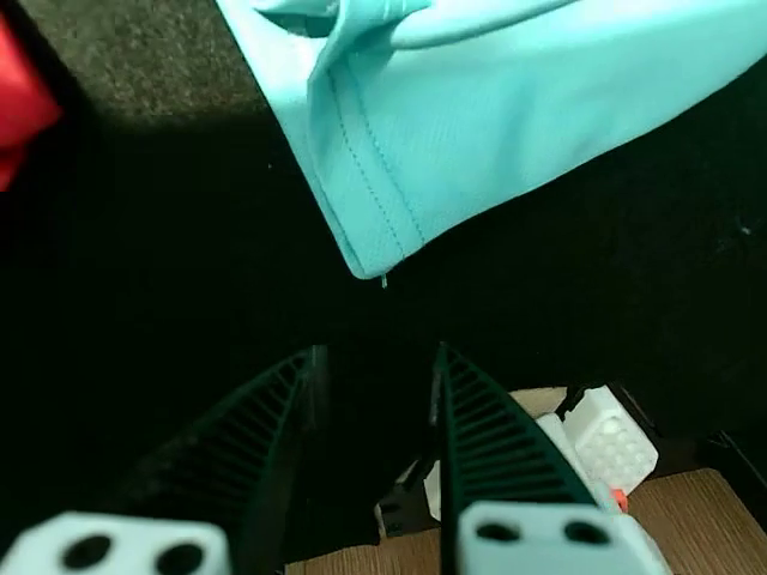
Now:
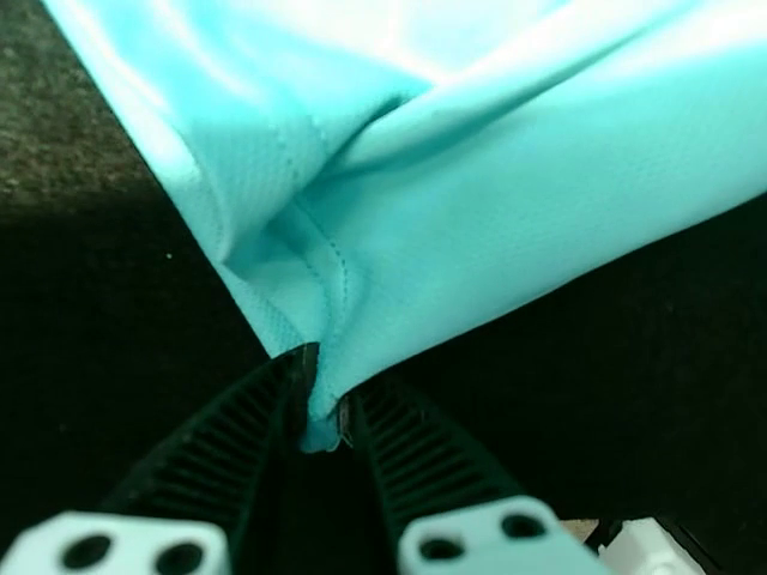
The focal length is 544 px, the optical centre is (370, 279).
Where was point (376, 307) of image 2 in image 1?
[413, 206]
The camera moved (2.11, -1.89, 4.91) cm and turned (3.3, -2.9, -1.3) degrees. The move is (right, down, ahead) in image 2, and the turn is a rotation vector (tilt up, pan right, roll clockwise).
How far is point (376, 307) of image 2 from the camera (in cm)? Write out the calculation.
Same point in image 1: (413, 206)
Lens distortion: small
Without the rotation = (413, 206) rotated by (-3.3, 2.9, 1.3) degrees = (442, 239)
Shift in y = 239 - 307 = -68 px
Pixels from centre = 239 - 279 = -40 px
Depth = (focal length * move down - pixels from centre * move ahead) / shift = (544 * (-1.89) - (-40) * 4.91) / (-68) = (-1028.16 - (-196.4)) / (-68) = -831.76 / (-68) = 12.2 cm
